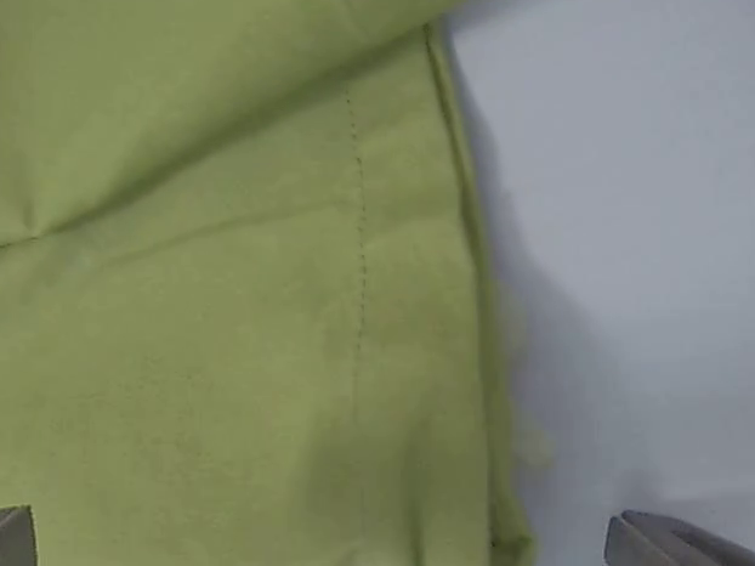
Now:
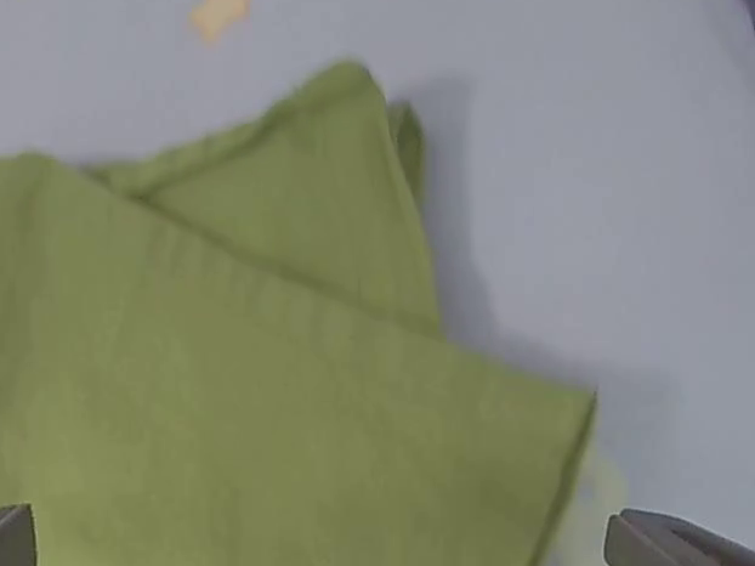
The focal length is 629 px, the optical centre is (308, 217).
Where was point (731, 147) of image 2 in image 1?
out of view
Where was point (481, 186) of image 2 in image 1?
out of view
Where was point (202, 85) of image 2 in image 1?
out of view
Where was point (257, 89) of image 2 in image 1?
out of view
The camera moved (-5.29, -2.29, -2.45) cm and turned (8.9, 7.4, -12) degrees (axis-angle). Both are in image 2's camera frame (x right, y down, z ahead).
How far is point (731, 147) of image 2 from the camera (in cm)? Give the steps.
Same point in image 1: out of view, so can't triangulate
Depth ≈ 13.8 cm
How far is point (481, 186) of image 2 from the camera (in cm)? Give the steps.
Same point in image 1: out of view, so can't triangulate
Depth ≈ 17.2 cm
